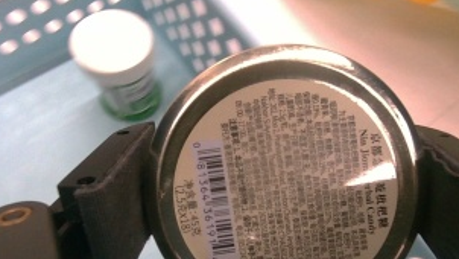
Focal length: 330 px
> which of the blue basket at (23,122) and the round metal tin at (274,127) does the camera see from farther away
The blue basket, I'd say.
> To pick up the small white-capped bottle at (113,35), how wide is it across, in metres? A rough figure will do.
I'd say 0.03 m.
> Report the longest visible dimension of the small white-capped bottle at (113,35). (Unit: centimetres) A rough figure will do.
Best guess, 6 cm.
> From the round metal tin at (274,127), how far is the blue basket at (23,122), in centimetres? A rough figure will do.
Somewhere around 20 cm.
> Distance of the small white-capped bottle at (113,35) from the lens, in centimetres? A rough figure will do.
17 cm from the camera.
